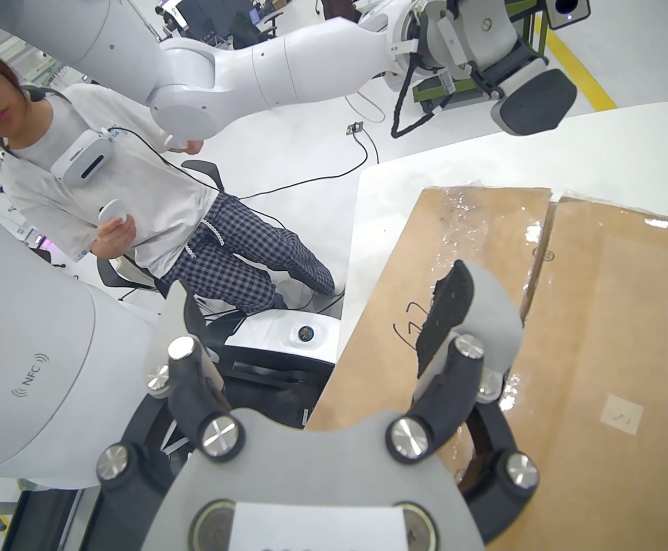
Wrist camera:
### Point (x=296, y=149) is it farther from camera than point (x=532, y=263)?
Yep

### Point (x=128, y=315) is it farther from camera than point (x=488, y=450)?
Yep

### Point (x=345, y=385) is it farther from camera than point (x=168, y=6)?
Nope

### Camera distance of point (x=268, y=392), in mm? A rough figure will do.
About 716 millimeters

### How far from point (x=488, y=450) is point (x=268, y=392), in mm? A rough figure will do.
About 751 millimeters

